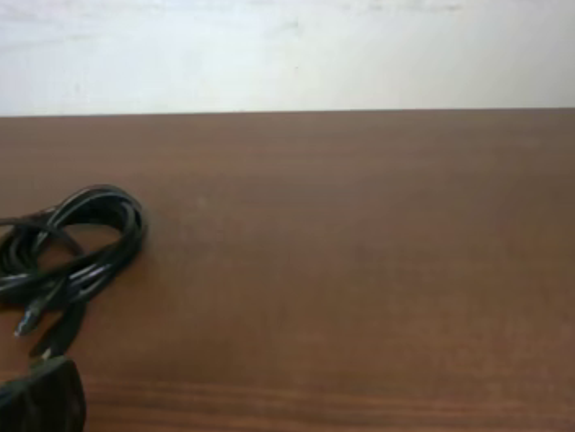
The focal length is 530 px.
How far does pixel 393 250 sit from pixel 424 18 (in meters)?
0.285

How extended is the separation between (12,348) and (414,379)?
9.68 inches

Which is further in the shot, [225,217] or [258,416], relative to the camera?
[225,217]

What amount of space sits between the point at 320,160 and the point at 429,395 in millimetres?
282

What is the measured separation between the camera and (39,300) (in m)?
0.356

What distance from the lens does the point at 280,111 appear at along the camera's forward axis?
24.57 inches

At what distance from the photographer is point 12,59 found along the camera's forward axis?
639mm

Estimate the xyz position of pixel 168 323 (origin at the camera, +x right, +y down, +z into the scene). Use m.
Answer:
(-0.074, 0.068, 0.349)

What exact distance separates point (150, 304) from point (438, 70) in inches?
15.47

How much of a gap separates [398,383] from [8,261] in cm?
27.8

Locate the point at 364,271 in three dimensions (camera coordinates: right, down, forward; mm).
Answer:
(55, 39, 371)

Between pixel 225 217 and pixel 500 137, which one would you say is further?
pixel 500 137

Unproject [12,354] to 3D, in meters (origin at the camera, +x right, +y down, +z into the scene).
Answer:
(-0.166, 0.084, 0.342)

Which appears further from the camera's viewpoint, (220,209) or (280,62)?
(280,62)

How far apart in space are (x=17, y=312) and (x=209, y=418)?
0.556ft

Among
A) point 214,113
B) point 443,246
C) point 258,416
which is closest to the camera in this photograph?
point 258,416

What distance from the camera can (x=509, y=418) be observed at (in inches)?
10.26

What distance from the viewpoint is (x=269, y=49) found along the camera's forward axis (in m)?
0.584

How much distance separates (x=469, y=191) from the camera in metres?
0.442

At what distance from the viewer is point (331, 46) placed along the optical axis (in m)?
0.571

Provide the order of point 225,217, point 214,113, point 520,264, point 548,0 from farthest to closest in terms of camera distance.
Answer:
point 214,113
point 548,0
point 225,217
point 520,264

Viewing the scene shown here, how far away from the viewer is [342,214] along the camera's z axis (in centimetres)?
43.3

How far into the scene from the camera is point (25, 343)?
34.9 cm
